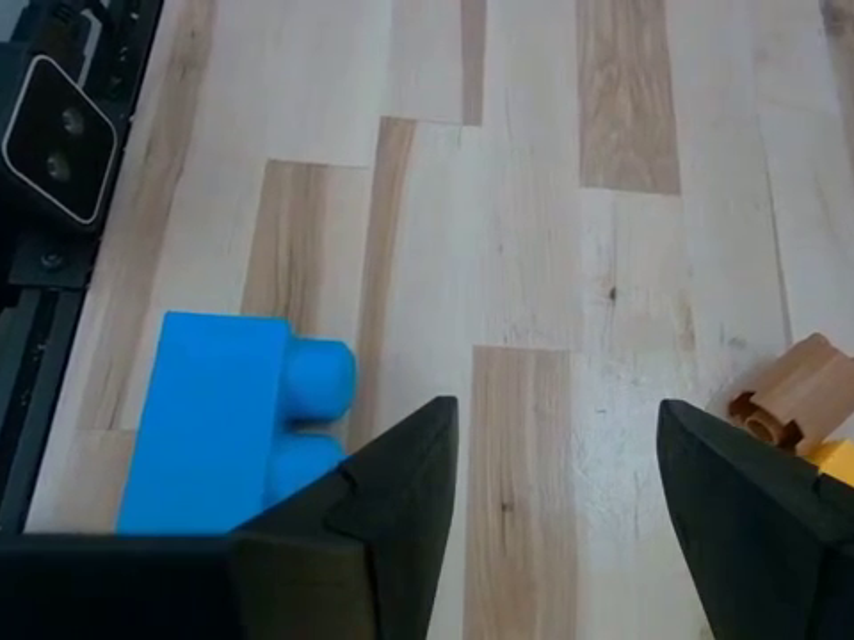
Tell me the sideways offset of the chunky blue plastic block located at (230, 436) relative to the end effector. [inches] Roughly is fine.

4 inches to the left

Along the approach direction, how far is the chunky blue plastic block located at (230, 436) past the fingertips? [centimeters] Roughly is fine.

about 5 centimeters

